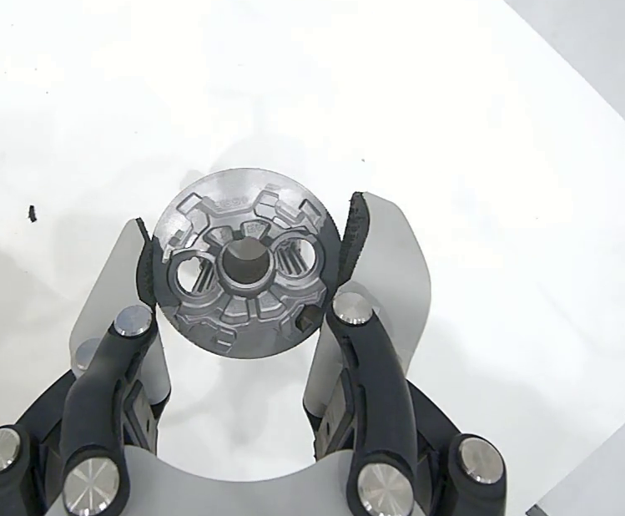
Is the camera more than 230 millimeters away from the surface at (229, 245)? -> No.
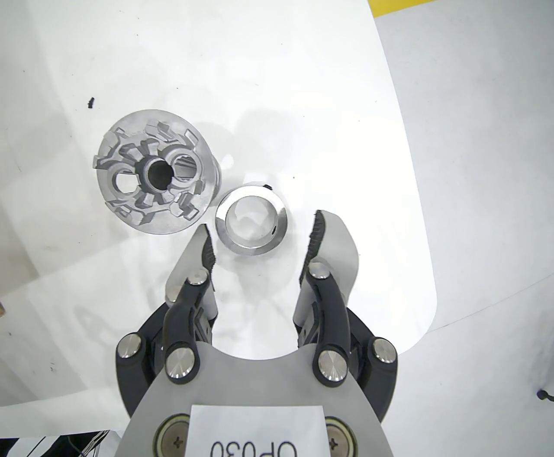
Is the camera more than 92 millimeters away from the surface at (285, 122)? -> Yes.
